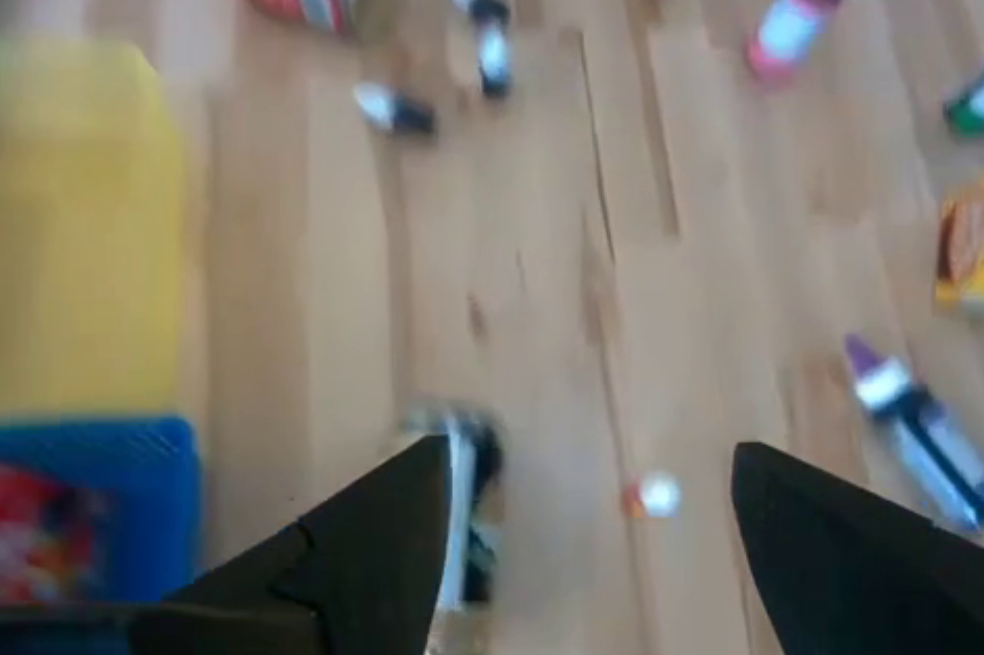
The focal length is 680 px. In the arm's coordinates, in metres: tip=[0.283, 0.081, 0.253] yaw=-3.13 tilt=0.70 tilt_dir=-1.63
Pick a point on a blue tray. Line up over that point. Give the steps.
Blue tray: at (126, 457)
Where the gripper would land: (526, 554)
Error right in the image ≈ -0.194 m
Error up in the image ≈ 0.042 m
Image right, in the arm's axes = (cos(yaw), sin(yaw)) = (cos(-3.13), sin(-3.13)) = (-1.000, -0.012)
Image up, in the arm's axes = (-sin(yaw), cos(yaw)) = (0.012, -1.000)
Move = error right × image right + error up × image up = -0.194 × (-1.000, -0.012) + 0.042 × (0.012, -1.000) = (0.195, -0.040) m
Target = tip + move = (0.283, 0.081) + (0.195, -0.040) = (0.478, 0.041) m
Distance to move = √(0.195² + (-0.040)²) = 0.199 m
Lined up to begin with (within 0.02 m)? 0.199 ≥ 0.02, so no
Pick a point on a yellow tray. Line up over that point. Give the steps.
Yellow tray: at (23, 213)
Where the gripper would land: (526, 554)
Error right in the image ≈ -0.278 m
Error up in the image ≈ 0.176 m
Image right, in the arm's axes = (cos(yaw), sin(yaw)) = (cos(-3.13), sin(-3.13)) = (-1.000, -0.012)
Image up, in the arm's axes = (-sin(yaw), cos(yaw)) = (0.012, -1.000)
Move = error right × image right + error up × image up = -0.278 × (-1.000, -0.012) + 0.176 × (0.012, -1.000) = (0.280, -0.173) m
Target = tip + move = (0.283, 0.081) + (0.280, -0.173) = (0.563, -0.092) m
Distance to move = √(0.280² + (-0.173)²) = 0.329 m
Lined up to begin with (within 0.02 m)? 0.329 ≥ 0.02, so no
